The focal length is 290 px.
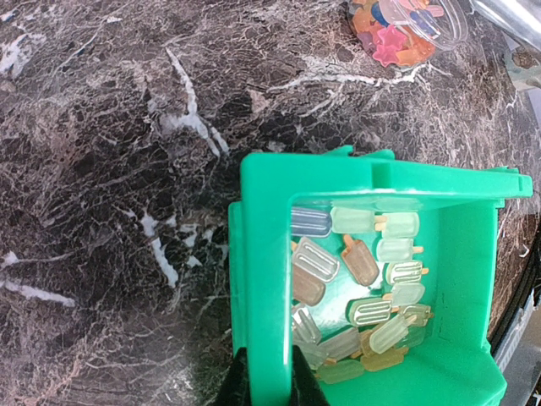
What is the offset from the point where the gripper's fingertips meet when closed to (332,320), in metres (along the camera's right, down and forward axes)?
(0.036, 0.010, 0.056)

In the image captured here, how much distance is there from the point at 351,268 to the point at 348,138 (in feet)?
0.283

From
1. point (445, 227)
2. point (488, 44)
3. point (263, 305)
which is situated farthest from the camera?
point (488, 44)

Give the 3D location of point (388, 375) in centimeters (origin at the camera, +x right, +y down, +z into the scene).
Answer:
(7.3, 9.9, 13.8)

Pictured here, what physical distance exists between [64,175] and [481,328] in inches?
10.07

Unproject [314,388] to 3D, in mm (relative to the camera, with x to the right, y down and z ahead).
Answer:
(13, 47, 63)

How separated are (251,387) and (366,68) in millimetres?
216

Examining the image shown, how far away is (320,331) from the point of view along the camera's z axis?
0.146 metres

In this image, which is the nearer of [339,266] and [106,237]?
[106,237]

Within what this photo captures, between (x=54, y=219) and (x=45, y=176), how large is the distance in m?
0.022

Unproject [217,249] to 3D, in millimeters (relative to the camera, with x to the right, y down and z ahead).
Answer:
(-24, 23, 149)

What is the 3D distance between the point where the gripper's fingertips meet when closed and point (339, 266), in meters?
0.071

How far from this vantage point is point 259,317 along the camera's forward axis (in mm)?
61

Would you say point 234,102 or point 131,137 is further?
point 234,102

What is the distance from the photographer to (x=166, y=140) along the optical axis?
141 mm

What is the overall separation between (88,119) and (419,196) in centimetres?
15.0

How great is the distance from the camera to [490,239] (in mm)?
138

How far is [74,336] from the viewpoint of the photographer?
11.7cm

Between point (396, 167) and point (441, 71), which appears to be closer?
point (396, 167)

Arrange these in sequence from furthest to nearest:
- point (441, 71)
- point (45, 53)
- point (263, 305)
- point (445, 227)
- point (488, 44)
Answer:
point (488, 44) > point (441, 71) > point (445, 227) > point (45, 53) > point (263, 305)

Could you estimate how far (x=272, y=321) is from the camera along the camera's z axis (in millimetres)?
62

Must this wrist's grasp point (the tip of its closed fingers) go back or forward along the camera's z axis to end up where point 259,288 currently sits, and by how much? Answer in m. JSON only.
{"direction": "back", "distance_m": 0.031}

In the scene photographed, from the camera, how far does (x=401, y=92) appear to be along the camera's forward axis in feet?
0.692

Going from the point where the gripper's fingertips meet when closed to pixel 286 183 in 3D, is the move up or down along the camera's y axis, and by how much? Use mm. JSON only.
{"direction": "up", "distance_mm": 59}

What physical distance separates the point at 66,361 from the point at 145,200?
99mm

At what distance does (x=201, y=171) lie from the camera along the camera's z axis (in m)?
0.147

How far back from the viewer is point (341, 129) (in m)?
0.183
